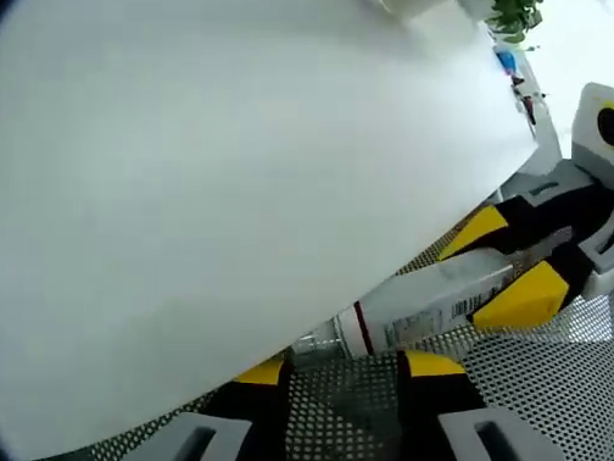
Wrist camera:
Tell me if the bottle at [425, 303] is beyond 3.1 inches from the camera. yes
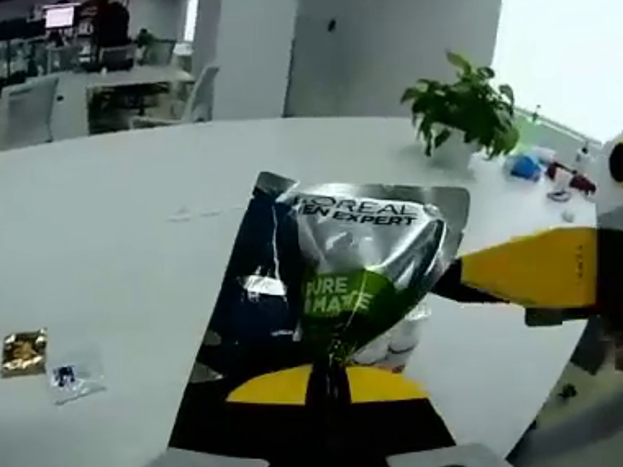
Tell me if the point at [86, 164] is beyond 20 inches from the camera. yes
